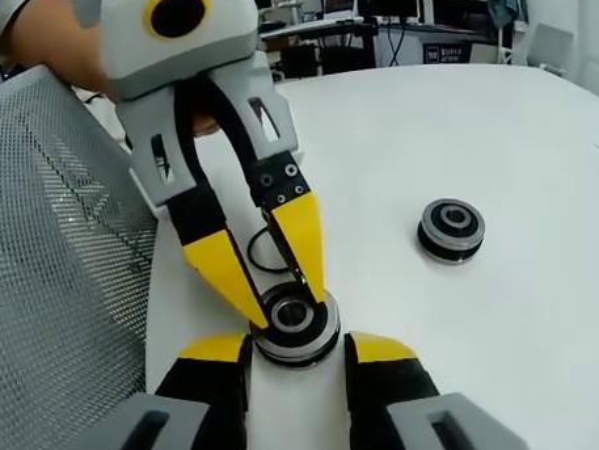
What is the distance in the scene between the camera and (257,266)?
0.555 ft

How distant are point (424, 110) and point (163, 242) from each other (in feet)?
1.129

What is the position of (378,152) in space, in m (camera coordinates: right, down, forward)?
(0.076, -0.068, 0.252)

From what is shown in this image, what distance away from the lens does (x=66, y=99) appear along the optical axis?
0.534 feet

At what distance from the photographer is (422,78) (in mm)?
451

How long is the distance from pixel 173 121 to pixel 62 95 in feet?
0.557

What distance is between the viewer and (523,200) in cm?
17.4

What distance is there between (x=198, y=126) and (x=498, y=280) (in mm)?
207

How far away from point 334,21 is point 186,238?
0.671 meters

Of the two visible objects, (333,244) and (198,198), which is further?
(333,244)

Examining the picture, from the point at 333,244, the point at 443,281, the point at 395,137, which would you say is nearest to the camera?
the point at 443,281

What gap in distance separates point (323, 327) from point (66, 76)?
288mm

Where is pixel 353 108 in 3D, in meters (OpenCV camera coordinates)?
(0.075, -0.158, 0.351)

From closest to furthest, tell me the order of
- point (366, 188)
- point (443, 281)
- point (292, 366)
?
point (292, 366) < point (443, 281) < point (366, 188)

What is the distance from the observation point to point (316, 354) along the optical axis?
0.372ft

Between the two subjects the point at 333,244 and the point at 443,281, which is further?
the point at 333,244

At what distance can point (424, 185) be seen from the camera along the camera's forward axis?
207mm

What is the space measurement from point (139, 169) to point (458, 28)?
2.462m

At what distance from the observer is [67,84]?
0.546 ft

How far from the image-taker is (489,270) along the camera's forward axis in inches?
5.44

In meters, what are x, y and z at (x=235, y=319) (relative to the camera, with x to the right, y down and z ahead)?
(-0.035, 0.052, 0.143)

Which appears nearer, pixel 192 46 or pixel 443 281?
pixel 192 46

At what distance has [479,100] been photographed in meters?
0.348
